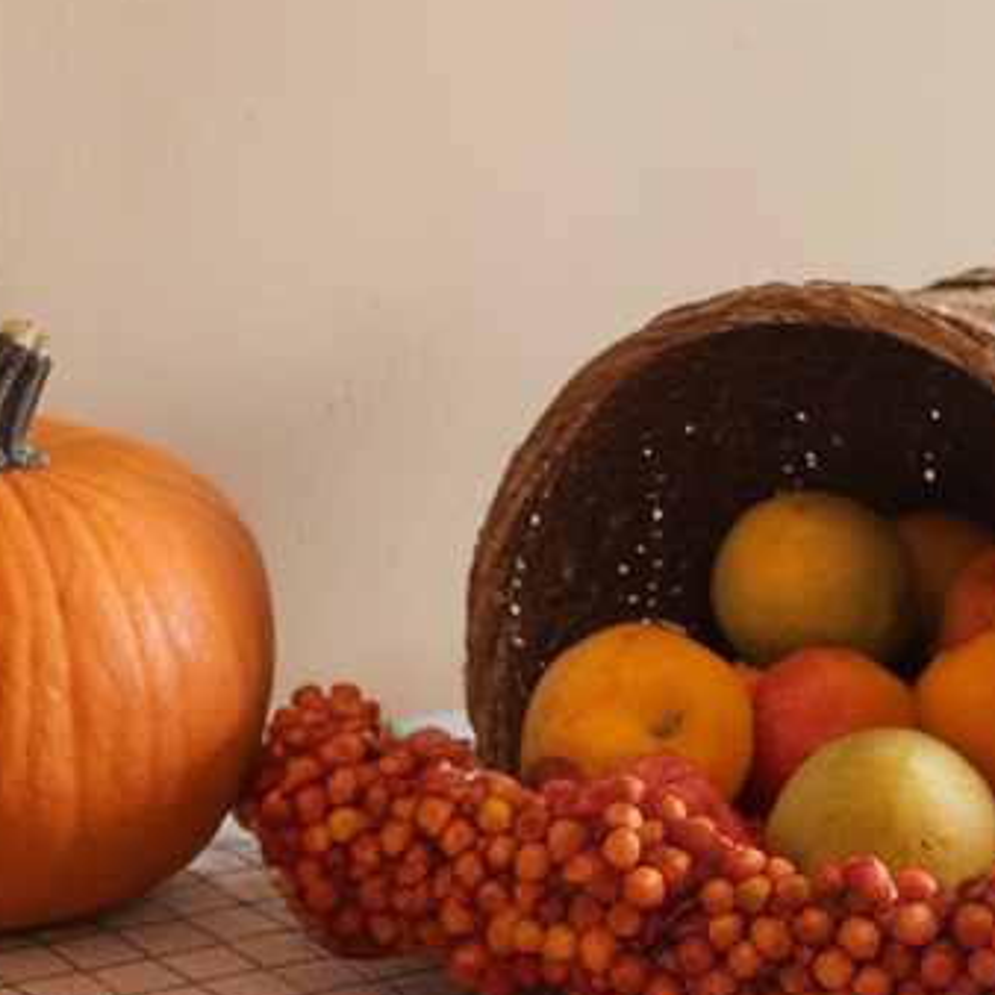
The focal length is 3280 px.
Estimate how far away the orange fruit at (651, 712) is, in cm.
123.5
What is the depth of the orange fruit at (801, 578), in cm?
131.2
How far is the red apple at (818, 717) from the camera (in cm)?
124.1
